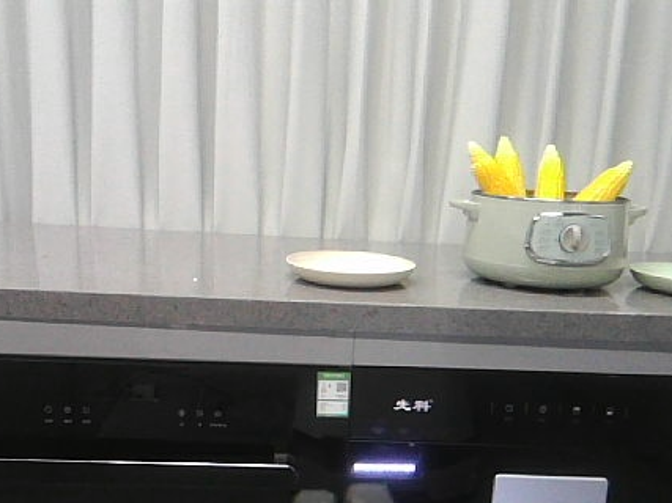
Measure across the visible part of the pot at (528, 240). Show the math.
Actual span ≈ 22.6 cm
Edge pixels: (467, 237), (625, 245)
Apparent span = sqrt((625 - 467)^2 + (245 - 237)^2) = 158 px
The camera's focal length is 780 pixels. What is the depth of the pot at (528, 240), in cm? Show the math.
Depth = focal length * actual span / apparent span = 780 * 22.6 / 158 = 111.6 cm
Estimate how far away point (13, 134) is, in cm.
158.3
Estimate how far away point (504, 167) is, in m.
1.253
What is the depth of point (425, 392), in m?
1.063
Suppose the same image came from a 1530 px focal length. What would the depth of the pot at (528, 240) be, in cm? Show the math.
Depth = focal length * actual span / apparent span = 1530 * 22.6 / 158 = 218.8 cm
